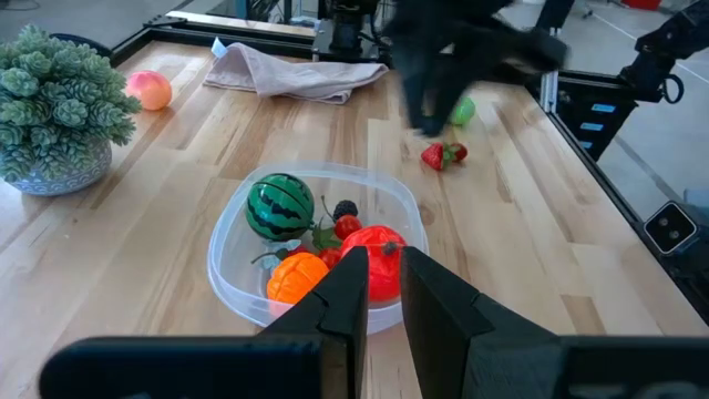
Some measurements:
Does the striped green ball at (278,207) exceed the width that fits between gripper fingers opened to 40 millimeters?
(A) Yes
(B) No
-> A
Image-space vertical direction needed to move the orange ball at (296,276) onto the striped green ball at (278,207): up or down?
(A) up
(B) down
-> A
